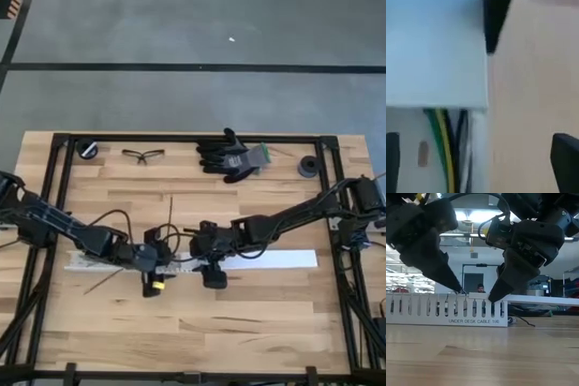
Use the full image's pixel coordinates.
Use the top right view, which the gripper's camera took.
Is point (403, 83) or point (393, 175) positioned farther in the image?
point (403, 83)

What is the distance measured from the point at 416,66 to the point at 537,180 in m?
0.092

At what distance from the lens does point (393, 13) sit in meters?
0.141

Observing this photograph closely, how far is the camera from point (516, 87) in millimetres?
199

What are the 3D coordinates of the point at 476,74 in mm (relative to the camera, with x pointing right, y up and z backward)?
(-3, 9, -134)

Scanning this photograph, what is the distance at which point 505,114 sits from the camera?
7.50 inches

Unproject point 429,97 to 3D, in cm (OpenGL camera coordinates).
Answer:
(-2.1, 0.0, -12.6)

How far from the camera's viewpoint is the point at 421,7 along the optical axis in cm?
14.4

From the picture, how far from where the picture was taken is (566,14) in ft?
0.756

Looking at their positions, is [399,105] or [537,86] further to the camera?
[537,86]

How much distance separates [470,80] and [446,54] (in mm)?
16

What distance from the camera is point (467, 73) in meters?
0.134

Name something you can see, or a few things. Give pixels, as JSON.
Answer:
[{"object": "cables", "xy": [450, 156]}]

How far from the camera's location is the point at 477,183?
129 mm

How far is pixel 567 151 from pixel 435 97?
0.178 ft

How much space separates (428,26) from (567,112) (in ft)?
0.331

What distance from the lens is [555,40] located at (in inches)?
8.64

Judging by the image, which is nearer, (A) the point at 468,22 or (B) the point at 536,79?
(A) the point at 468,22
